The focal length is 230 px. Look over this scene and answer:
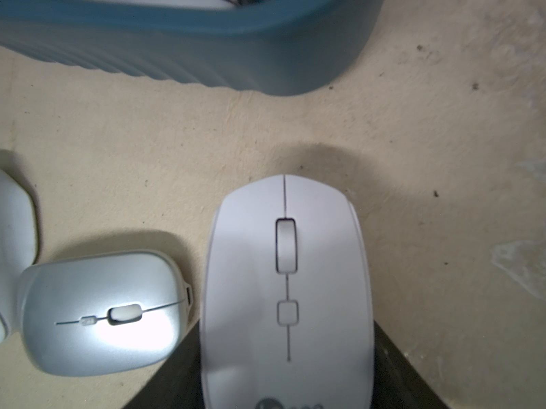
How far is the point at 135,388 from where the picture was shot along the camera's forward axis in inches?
5.70

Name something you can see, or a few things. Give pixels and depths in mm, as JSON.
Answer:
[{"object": "silver mouse", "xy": [102, 311], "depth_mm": 122}, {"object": "white mouse", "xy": [287, 269], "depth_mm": 70}]

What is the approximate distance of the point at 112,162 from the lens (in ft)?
0.480

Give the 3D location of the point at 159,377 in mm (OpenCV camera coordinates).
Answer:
(-32, 45, 67)

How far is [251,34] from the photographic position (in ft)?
0.186

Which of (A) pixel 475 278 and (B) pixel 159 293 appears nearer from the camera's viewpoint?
(A) pixel 475 278

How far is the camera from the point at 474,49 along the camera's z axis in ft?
0.318

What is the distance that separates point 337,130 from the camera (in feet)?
0.369

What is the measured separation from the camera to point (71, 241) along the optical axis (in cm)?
15.4

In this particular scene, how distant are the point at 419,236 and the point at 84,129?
7.90 inches

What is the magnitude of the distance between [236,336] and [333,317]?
0.093ft

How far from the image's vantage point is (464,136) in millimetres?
98

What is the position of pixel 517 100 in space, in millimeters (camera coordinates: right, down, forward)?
(107, -42, 93)

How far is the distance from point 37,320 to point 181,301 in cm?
7.8

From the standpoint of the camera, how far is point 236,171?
12.6cm

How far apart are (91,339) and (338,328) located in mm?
128

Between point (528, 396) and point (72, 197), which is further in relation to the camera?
point (72, 197)
